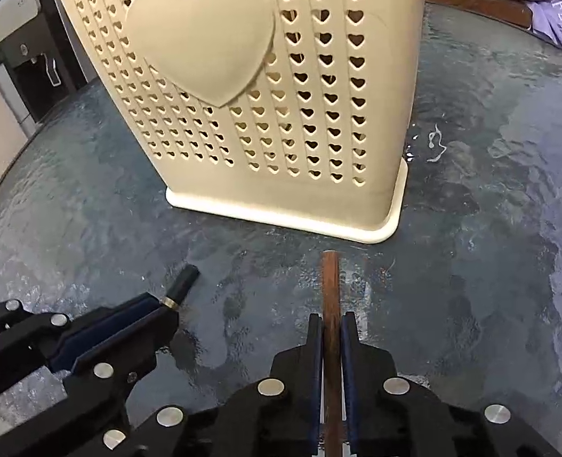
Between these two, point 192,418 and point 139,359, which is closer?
point 192,418

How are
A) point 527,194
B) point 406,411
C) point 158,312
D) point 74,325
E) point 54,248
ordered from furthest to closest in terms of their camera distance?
point 54,248, point 527,194, point 158,312, point 74,325, point 406,411

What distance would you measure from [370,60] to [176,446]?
0.358 feet

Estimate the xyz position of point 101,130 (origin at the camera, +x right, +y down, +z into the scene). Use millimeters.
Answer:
(-181, -96, 280)

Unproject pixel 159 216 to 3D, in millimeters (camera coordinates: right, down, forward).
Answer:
(-74, -7, 190)

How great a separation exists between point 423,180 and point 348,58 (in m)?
0.109

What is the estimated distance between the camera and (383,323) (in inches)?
5.03

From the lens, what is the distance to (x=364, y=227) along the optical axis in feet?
0.483

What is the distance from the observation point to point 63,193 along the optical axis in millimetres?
232

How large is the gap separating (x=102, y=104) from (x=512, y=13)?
2.258ft

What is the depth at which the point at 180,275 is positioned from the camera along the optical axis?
0.516 feet

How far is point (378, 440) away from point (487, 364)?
0.076 m

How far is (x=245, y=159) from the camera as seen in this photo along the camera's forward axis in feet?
0.446

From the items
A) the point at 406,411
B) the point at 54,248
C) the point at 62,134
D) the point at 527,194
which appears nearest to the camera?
the point at 406,411

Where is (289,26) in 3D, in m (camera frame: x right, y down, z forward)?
(0.000, -0.056, 0.079)

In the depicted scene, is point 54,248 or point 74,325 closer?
point 74,325

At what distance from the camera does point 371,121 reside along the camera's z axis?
0.322 feet

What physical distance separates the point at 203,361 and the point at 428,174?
15.3 centimetres

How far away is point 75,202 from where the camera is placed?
22.0cm

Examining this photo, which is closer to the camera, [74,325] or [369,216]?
[74,325]

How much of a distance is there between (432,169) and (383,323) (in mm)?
98

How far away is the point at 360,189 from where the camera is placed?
12.7 centimetres

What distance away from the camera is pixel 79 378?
87mm
